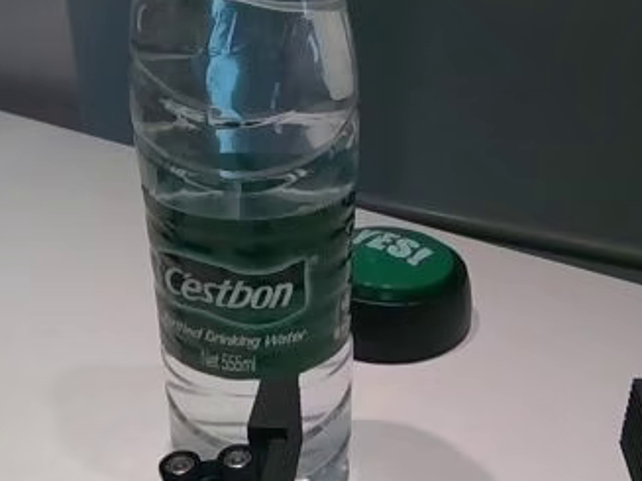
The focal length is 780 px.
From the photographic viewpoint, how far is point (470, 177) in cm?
76.0

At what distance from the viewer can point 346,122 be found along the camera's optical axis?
195 mm

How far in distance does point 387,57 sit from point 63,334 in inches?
18.95

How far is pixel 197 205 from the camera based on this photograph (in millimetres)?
196

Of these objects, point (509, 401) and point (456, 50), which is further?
point (456, 50)

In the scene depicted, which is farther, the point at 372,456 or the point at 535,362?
the point at 535,362

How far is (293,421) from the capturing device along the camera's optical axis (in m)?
0.15

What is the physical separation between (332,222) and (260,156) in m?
0.03

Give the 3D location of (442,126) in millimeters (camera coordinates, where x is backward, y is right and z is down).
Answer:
(-753, 119, -110)

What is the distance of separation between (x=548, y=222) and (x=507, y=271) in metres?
0.34

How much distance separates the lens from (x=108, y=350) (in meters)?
0.35

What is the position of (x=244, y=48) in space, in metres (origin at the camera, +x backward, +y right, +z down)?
(-0.175, -0.016, -0.042)

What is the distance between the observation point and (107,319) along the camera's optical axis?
37.3 centimetres

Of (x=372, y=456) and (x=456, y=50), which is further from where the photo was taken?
(x=456, y=50)

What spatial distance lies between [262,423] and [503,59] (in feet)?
1.99

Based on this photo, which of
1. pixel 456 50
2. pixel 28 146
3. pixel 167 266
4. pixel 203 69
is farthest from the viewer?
pixel 456 50

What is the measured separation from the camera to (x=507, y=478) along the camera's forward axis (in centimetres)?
27.7

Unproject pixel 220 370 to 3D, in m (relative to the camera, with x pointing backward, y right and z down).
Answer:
(-0.221, -0.028, 0.037)

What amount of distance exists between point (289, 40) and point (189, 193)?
0.04 meters

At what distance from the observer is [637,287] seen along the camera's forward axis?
0.40 metres

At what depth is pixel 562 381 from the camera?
0.33 m

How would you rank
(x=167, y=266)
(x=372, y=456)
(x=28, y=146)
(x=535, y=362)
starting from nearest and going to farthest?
(x=167, y=266)
(x=372, y=456)
(x=535, y=362)
(x=28, y=146)

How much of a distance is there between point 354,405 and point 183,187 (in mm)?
153
